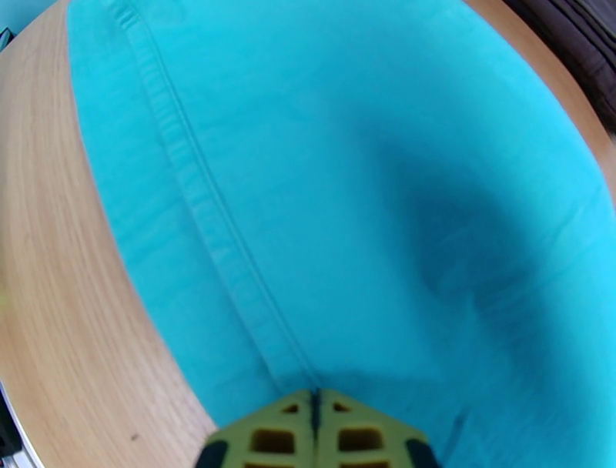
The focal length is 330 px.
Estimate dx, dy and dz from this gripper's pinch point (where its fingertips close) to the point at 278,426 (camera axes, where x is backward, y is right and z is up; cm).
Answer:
(2.2, -1.2, 0.4)

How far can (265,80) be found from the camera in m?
0.12

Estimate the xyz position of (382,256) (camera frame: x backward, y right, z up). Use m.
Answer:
(-0.113, 0.023, -0.005)

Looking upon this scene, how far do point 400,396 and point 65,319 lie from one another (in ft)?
0.46

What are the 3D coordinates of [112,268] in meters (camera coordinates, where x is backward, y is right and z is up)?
(-0.108, -0.081, -0.011)

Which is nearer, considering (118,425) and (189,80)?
(118,425)

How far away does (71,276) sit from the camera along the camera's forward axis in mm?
106

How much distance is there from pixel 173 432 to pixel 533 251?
16.2cm

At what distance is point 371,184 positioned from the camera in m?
0.12

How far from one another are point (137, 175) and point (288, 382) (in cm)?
9.8

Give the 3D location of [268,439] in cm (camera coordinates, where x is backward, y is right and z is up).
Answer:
(-7.1, -1.3, -5.1)

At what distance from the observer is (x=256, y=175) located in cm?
11.6

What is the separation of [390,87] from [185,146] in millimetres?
88

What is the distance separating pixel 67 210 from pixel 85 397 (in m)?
0.08

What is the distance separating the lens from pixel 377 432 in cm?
6.7

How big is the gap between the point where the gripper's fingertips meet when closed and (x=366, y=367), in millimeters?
22

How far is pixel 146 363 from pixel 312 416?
69 mm

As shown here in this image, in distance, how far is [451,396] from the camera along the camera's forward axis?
4.11 inches

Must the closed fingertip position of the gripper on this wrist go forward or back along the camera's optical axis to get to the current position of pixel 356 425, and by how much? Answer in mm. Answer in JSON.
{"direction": "back", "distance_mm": 21}

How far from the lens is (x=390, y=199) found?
0.12 metres

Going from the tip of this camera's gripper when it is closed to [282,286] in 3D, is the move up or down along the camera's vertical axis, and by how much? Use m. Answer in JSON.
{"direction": "up", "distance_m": 0.034}

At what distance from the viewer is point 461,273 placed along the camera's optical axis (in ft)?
0.37

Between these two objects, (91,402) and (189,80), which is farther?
(189,80)

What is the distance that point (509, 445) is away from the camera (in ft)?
0.33
